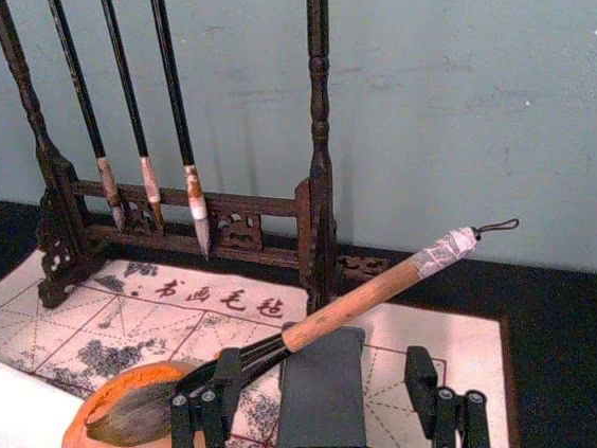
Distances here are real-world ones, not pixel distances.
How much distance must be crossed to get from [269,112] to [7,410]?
32.6 cm

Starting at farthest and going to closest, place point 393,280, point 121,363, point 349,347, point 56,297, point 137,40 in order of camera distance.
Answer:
1. point 137,40
2. point 56,297
3. point 121,363
4. point 349,347
5. point 393,280

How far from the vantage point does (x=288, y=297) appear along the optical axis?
38.1cm

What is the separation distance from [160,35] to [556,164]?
332 millimetres

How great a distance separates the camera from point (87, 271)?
1.382 ft

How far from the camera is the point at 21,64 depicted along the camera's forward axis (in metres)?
0.334

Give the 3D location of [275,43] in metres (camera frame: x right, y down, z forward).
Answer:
(-0.021, -0.166, 0.386)

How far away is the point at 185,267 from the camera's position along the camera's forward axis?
17.03 inches

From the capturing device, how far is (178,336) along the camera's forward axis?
347 mm

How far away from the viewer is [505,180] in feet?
1.237

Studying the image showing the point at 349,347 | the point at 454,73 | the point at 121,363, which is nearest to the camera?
the point at 349,347

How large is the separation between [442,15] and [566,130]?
140 millimetres

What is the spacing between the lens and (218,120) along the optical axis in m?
0.446

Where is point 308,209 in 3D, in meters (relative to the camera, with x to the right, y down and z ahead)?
(0.007, -0.011, 0.305)

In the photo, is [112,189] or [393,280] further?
[112,189]

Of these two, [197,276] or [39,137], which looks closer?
[39,137]

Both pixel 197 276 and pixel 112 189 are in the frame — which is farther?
pixel 197 276

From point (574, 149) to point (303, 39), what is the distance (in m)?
0.253

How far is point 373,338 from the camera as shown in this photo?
0.329 m

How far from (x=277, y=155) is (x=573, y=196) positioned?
28.2 cm

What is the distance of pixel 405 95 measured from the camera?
14.55 inches

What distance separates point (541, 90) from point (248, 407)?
33.1cm

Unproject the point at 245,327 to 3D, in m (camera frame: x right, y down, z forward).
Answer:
(-0.045, 0.087, 0.349)
